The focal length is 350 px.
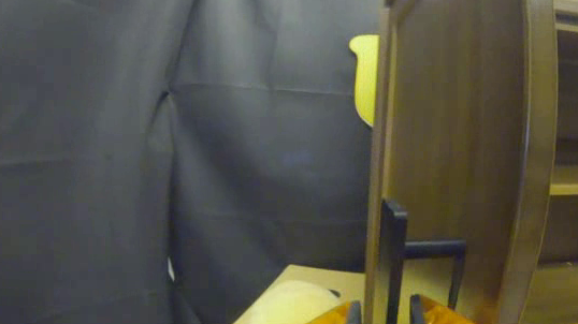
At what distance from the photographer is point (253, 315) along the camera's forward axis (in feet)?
1.772

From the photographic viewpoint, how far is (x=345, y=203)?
1.033 m

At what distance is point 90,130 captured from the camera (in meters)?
0.721

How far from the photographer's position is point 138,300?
767 mm

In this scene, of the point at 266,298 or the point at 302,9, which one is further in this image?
the point at 302,9

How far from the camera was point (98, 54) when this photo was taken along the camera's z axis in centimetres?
72.7

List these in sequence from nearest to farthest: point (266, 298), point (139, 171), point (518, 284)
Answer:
point (518, 284) → point (266, 298) → point (139, 171)

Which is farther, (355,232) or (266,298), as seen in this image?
(355,232)

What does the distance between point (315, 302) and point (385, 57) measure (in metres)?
0.472

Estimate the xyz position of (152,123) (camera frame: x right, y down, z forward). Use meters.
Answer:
(-0.384, -0.107, 0.898)

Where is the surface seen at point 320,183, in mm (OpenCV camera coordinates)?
(94, 76, 1032)

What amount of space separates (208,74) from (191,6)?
0.292 metres

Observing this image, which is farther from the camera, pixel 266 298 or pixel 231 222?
pixel 231 222

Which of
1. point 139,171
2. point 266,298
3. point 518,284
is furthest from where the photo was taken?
point 139,171

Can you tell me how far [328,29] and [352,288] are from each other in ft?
2.936

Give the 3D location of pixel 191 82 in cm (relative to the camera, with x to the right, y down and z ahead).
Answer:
(-30.6, -26.4, 100.1)

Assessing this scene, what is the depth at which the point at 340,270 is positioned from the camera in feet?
3.448

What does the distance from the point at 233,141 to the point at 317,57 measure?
0.393 m

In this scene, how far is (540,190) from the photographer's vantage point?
10.0 cm

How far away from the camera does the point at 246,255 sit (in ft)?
3.345

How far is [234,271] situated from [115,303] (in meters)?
0.408

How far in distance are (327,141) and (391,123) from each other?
650 millimetres

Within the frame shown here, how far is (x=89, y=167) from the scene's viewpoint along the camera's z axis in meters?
0.715
